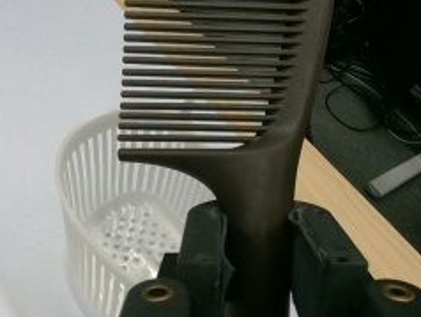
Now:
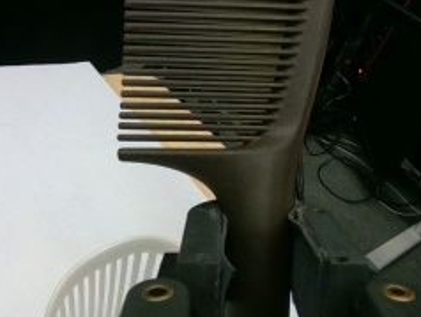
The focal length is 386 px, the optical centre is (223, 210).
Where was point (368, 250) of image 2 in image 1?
[373, 177]
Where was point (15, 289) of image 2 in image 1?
[31, 169]
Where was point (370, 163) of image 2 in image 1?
[380, 91]
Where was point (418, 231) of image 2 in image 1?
out of view
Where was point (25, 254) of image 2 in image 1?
[38, 141]
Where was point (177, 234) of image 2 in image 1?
hidden
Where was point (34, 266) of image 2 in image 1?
[47, 151]
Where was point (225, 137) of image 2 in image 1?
moved
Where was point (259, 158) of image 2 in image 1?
moved
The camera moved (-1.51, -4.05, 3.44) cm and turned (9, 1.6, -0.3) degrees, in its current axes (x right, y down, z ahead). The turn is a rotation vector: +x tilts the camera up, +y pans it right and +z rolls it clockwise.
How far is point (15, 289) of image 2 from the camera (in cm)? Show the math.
Match in image 1: (31, 169)
Lens distortion: small
Without the rotation = (31, 169) rotated by (-9, -1.6, 0.3) degrees = (18, 229)
Shift in y = 229 - 289 = -60 px
Pixels from centre = 229 - 210 = 19 px
Depth = (focal length * move down - pixels from centre * move ahead) / shift = (386 * (-4.05) - 19 * 3.44) / (-60) = (-1563.3 - 65.36) / (-60) = -1628.66 / (-60) = 27.1 cm
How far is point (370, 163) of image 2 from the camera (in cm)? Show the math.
Match in image 1: (380, 91)
Lens distortion: small
Without the rotation = (380, 91) rotated by (-9, -1.6, 0.3) degrees = (363, 156)
Shift in x = 363 - 370 = -7 px, too small to triangulate
Depth by eye ~ 171.5 cm
